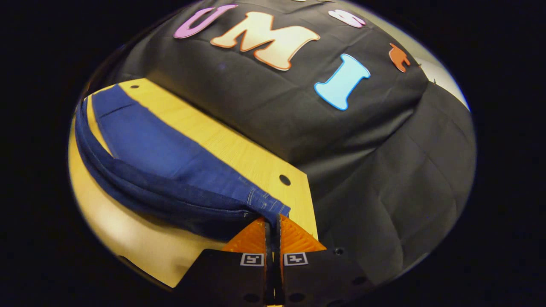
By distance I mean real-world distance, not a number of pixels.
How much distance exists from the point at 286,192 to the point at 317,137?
300 millimetres

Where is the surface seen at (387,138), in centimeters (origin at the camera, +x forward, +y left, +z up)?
(58.1, -66.4, 12.2)

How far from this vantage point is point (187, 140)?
327 mm

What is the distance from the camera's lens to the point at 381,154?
610 millimetres

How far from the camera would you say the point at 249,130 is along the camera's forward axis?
1.823 ft

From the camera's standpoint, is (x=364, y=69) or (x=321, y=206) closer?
(x=364, y=69)

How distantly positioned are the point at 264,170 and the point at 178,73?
64.0 centimetres

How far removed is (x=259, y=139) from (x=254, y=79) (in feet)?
0.94

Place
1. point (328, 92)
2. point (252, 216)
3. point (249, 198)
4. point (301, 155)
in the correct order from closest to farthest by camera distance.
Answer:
point (252, 216) → point (249, 198) → point (328, 92) → point (301, 155)

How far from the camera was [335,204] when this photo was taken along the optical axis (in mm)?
752

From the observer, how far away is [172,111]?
1.318ft

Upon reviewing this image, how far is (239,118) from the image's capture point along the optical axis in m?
0.52

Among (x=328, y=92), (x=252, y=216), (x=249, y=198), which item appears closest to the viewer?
(x=252, y=216)

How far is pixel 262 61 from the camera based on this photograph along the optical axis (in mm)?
371

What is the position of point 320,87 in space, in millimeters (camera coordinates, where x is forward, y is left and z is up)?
(429, -177, 297)

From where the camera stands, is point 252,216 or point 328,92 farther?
point 328,92

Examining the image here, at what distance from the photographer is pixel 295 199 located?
1.529ft

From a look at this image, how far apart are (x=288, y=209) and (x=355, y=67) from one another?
2.166 ft

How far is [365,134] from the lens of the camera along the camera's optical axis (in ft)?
1.90

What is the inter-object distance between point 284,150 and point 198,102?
46.6 cm

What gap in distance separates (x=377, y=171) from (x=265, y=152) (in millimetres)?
637

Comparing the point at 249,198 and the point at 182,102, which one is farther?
the point at 182,102

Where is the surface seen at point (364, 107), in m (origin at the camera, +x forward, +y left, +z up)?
(0.471, -0.406, 0.251)
